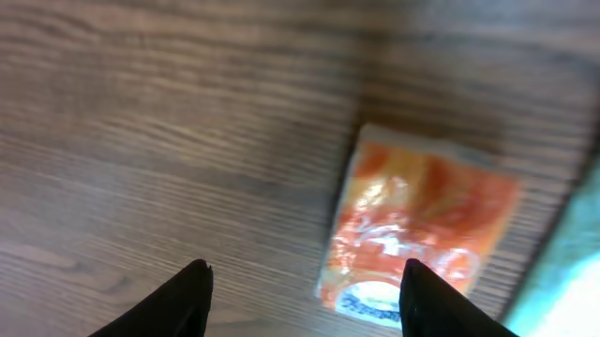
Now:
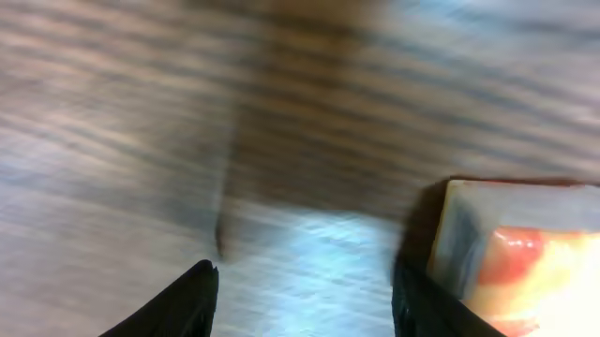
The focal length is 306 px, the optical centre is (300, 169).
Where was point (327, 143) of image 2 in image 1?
[301, 123]
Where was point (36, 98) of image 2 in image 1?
[134, 108]
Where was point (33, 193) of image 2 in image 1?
[130, 169]
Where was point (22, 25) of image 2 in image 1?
[129, 67]
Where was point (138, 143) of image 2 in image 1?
[190, 132]
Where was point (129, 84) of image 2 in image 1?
[184, 95]
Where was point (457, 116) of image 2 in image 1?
[379, 98]
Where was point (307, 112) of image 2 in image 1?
[286, 104]
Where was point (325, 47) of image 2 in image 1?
[292, 63]
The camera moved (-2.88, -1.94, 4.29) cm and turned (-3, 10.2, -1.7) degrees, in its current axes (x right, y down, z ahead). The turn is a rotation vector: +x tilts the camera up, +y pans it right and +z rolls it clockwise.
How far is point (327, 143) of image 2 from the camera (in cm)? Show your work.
Same point in image 1: (301, 123)
Lens distortion: small
Corrected for the turn = (301, 123) rotated by (3, -10.2, 1.7) degrees = (247, 105)
Parallax in x = 247 - 327 = -80 px
Pixels from centre = 247 - 300 = -53 px
Depth = (focal length * move right - pixels from centre * move ahead) / parallax = (306 * (-2.88) - (-53) * 4.29) / (-80) = (-881.28 - (-227.37)) / (-80) = -653.91 / (-80) = 8.2 cm
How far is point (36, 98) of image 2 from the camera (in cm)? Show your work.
Same point in image 1: (134, 108)
Lens distortion: small
Corrected for the turn = (134, 108) rotated by (3, -10.2, 1.7) degrees = (55, 76)
Parallax in y = 76 - 98 = -22 px
Pixels from centre = 76 - 169 = -93 px
Depth = (focal length * move down - pixels from centre * move ahead) / parallax = (306 * (-1.94) - (-93) * 4.29) / (-22) = (-593.64 - (-398.97)) / (-22) = -194.67 / (-22) = 8.8 cm
